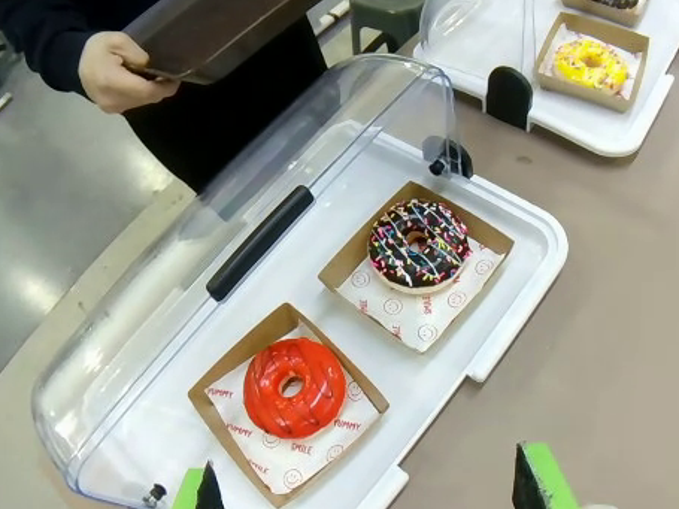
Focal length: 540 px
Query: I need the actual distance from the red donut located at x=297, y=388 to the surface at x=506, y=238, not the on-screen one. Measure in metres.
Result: About 0.239 m.
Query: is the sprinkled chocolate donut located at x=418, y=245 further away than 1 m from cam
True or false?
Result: false
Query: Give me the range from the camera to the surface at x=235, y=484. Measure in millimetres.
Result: Maybe 449 mm.
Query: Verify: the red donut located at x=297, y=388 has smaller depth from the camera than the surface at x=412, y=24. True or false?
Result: true
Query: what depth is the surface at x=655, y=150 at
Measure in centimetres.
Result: Its depth is about 54.5 cm.
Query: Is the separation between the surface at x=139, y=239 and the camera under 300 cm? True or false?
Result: true
